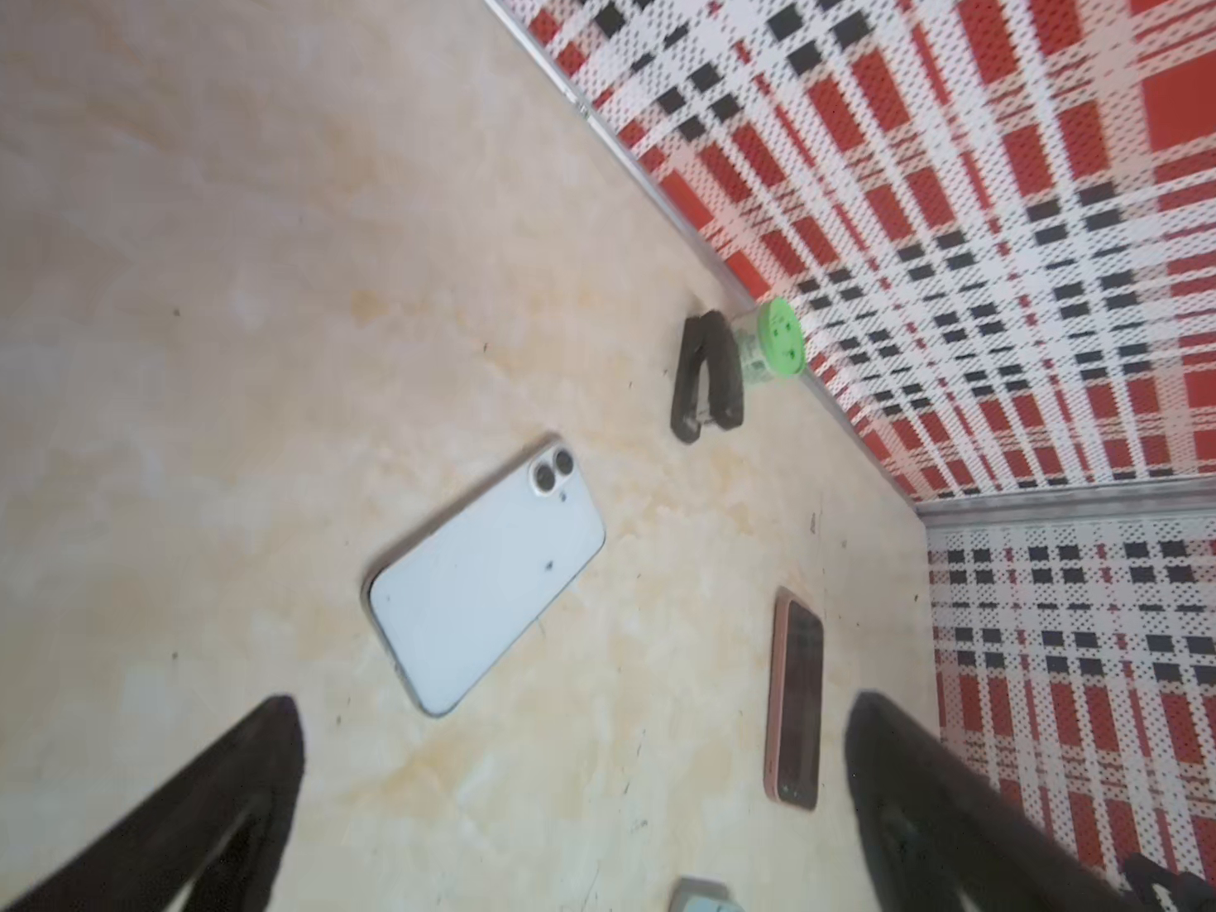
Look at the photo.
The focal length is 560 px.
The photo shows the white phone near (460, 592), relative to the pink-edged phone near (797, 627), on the left.
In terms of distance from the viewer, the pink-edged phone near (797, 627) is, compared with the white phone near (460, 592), farther.
